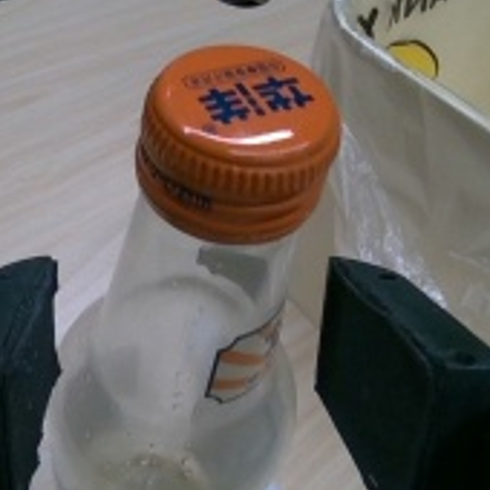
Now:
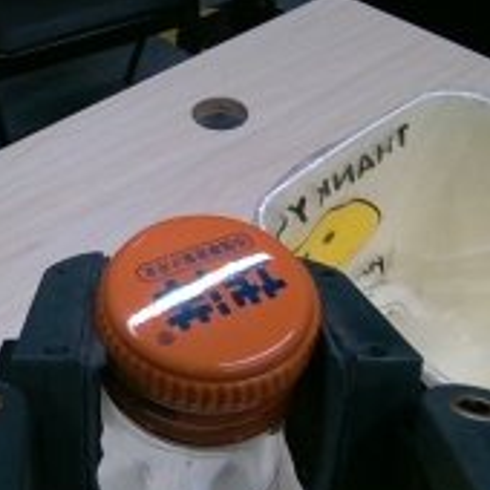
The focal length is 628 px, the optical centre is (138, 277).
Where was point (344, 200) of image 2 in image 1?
[408, 36]
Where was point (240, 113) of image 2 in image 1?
out of view
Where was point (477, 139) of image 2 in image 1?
out of view
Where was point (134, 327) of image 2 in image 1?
moved
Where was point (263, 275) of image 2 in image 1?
moved
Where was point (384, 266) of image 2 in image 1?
hidden
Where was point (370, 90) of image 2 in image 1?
out of view
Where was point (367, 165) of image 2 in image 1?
out of view
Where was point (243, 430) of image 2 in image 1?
on the gripper
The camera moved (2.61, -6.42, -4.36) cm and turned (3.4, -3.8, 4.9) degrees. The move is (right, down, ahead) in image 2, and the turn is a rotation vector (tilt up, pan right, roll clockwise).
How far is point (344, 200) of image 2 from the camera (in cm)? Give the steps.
Same point in image 1: (408, 36)
Lens distortion: small
Corrected for the turn = (408, 36) rotated by (-3.4, 3.8, -4.9) degrees = (432, 47)
Parallax in y = 47 - 200 = -153 px
Pixels from centre = 47 - 277 = -230 px
Depth = (focal length * move down - pixels from centre * move ahead) / parallax = (628 * (-6.42) - (-230) * (-4.36)) / (-153) = (-4031.76 - 1002.8) / (-153) = -5034.56 / (-153) = 32.9 cm
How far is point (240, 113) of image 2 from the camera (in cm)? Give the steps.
Same point in image 1: out of view, so can't triangulate
Depth ~ 55.2 cm
